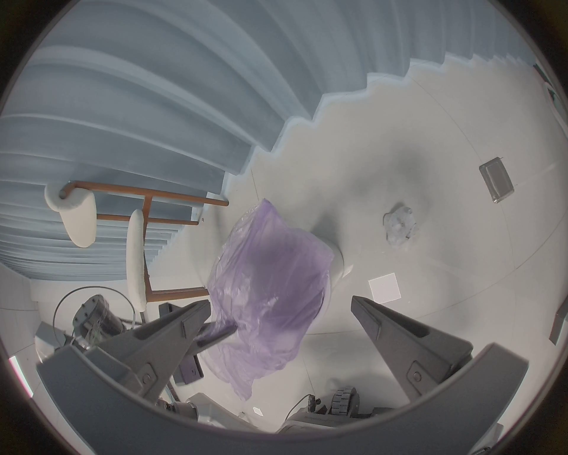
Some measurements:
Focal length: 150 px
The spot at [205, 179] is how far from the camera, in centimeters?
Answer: 68.1 centimeters
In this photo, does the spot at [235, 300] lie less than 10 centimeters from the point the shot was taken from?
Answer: No
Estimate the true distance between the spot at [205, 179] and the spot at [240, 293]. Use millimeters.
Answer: 701 millimeters
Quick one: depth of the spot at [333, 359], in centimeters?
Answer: 42.6 centimeters
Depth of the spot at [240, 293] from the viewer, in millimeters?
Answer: 148 millimeters
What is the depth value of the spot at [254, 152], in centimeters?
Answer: 69.9 centimeters
